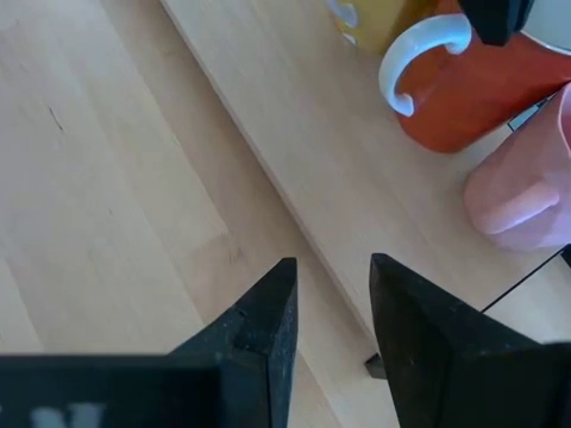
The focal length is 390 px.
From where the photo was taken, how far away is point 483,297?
0.843ft

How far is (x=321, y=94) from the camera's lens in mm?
295

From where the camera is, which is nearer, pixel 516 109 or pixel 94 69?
pixel 516 109

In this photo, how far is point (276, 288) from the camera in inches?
3.29

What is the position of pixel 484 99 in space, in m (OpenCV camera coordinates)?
(0.116, -0.067, 0.221)

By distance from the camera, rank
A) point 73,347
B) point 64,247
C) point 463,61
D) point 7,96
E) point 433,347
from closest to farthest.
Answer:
point 433,347 < point 463,61 < point 73,347 < point 64,247 < point 7,96

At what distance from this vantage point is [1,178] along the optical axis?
0.912ft

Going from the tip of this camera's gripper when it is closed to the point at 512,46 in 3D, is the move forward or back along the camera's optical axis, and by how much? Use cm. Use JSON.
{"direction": "forward", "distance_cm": 7.9}

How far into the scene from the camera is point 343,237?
25.9 cm

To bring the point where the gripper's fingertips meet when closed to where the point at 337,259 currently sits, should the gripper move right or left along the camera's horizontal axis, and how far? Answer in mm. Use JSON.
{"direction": "right", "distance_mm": 21}

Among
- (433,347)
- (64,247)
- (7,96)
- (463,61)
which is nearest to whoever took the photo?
(433,347)

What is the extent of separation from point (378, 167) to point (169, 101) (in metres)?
0.18

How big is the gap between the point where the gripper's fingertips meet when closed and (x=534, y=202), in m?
0.15

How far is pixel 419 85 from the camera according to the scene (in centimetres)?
24.5

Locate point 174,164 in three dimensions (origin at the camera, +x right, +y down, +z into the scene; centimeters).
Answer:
(-8.6, -3.8, 30.2)

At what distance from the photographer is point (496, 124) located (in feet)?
0.80

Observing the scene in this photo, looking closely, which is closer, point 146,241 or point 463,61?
point 463,61

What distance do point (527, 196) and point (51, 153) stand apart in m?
0.32

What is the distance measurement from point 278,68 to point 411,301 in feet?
0.84

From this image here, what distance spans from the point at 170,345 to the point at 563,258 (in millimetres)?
331

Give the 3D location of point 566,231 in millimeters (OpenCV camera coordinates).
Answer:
(161, 10, 214)

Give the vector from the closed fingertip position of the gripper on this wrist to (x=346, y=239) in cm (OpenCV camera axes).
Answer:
(2.8, -0.2, 15.0)

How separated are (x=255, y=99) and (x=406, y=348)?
0.24 meters

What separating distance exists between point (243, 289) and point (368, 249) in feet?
0.31

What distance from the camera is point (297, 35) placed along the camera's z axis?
31.1 centimetres

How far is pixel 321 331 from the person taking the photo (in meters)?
0.28

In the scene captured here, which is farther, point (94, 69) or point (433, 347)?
point (94, 69)
